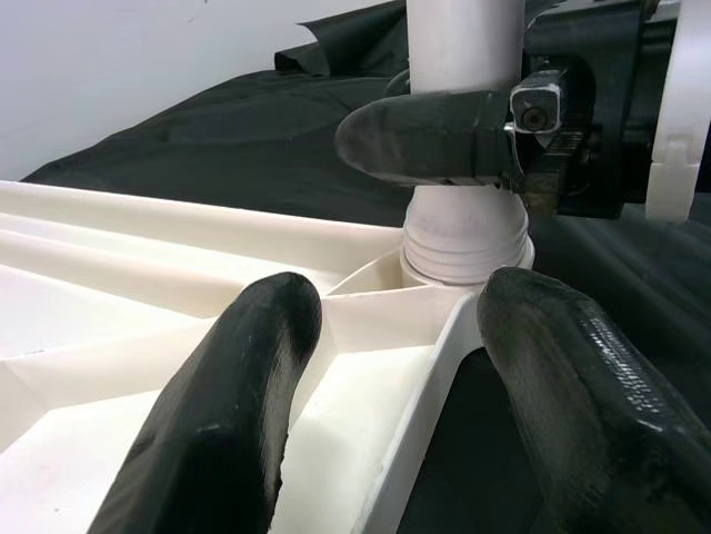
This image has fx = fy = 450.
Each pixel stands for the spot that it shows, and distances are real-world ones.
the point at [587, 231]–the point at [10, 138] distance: 0.509 metres
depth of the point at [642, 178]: 0.117 metres
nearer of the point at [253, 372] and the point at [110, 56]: the point at [253, 372]
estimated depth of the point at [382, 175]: 0.150 metres
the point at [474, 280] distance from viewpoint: 0.168 metres
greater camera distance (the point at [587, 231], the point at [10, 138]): the point at [10, 138]
